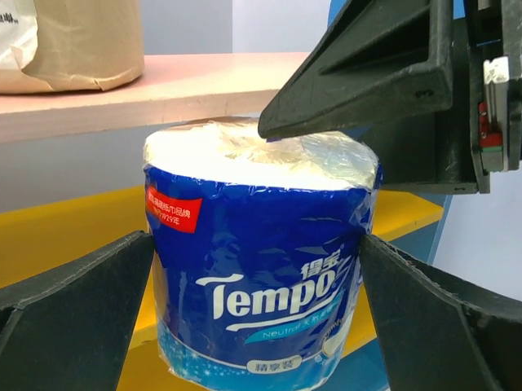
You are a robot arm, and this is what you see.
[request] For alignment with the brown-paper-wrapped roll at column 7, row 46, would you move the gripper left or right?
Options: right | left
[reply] left
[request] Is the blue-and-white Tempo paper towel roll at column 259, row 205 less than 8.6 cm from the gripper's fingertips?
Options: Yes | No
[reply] Yes
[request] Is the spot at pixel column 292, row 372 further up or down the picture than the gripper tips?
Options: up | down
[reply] down
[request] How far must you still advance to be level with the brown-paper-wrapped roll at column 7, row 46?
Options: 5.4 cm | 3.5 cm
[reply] 5.4 cm
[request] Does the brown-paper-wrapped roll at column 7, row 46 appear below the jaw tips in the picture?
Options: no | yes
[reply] no
